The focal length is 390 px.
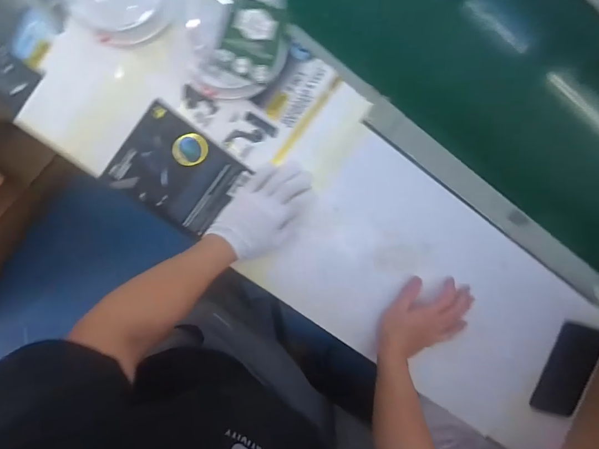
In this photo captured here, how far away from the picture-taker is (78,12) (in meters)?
0.506

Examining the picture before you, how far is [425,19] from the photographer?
0.984 m

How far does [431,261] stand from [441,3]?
0.641 meters

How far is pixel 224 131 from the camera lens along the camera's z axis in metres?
0.572

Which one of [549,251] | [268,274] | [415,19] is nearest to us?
[268,274]

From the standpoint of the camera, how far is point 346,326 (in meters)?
0.650

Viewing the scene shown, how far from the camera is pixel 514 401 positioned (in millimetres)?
713

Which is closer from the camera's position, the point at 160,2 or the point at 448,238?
the point at 160,2

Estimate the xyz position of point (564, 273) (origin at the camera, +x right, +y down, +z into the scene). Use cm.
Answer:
(46.2, 8.5, 73.4)

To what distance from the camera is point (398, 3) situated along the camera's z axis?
1024mm

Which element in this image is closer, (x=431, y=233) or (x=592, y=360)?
(x=431, y=233)

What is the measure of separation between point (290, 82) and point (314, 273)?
0.292 m

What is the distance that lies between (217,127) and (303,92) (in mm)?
136

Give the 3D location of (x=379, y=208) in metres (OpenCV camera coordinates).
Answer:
(0.125, -0.026, 0.639)

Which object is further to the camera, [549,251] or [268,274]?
[549,251]

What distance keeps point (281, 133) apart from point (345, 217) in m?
0.166

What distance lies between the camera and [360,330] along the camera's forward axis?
657 millimetres

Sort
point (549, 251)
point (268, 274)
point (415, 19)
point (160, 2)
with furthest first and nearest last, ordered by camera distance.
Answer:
point (415, 19)
point (549, 251)
point (268, 274)
point (160, 2)

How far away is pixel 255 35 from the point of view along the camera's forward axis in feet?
1.229

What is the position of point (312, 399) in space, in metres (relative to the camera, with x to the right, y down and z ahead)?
(0.020, 0.280, 0.634)

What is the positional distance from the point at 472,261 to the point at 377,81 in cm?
70.2

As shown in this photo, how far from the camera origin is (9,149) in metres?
0.969

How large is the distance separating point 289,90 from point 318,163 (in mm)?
113
